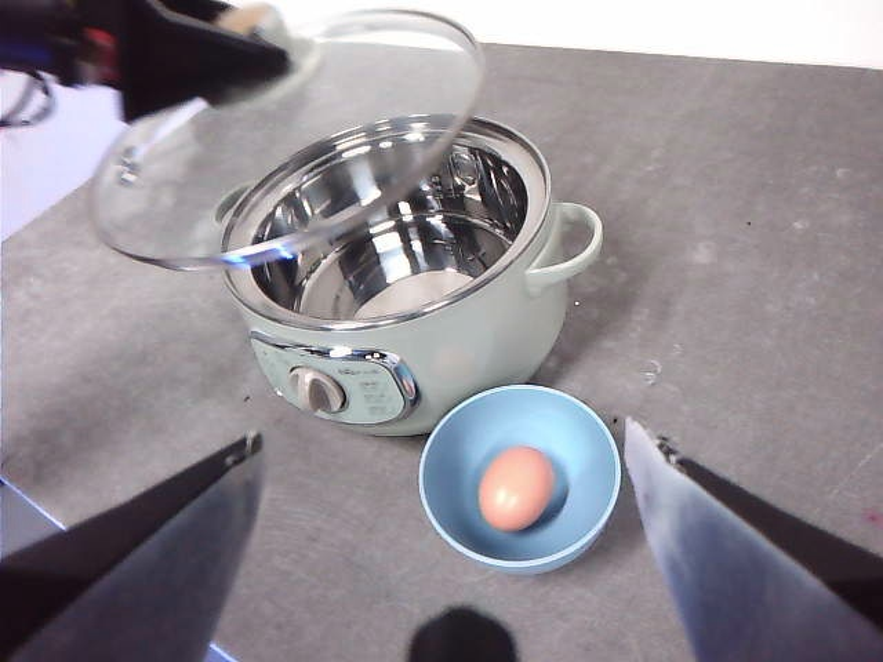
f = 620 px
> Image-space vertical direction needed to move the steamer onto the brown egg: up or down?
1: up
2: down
2
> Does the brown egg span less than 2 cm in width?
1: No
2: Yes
1
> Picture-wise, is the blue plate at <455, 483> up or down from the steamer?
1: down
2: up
1
